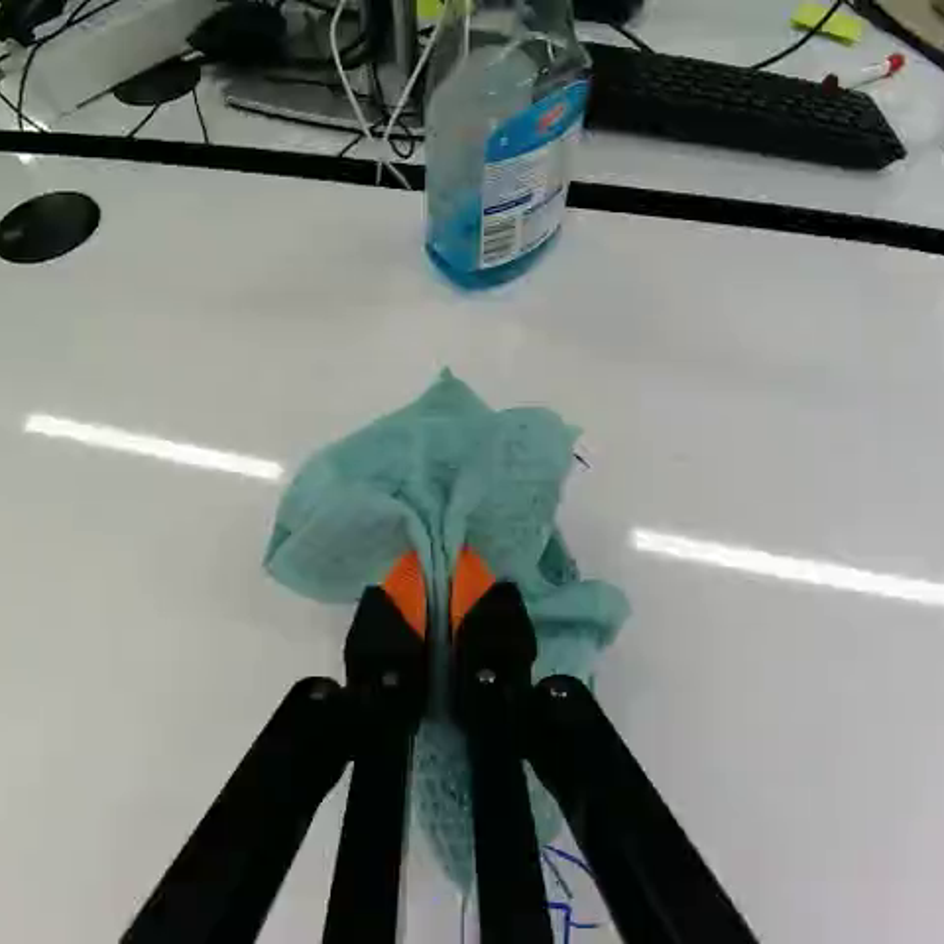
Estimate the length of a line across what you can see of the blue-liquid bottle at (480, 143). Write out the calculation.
True size ≈ 9.5 cm
Opposite edges: (423, 143), (573, 143)
Size in the image = 573 − 423 = 150 px
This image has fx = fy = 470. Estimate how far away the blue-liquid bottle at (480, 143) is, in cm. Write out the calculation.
Depth = focal length × true size ÷ size in the image = 470 × 9.5 ÷ 150 = 29.8 cm
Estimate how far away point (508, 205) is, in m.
0.30
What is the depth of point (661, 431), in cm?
30.9
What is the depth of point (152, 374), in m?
0.33
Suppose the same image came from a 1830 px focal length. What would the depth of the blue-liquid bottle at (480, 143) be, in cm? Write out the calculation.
Depth = focal length × true size ÷ size in the image = 1830 × 9.5 ÷ 150 = 115.9 cm
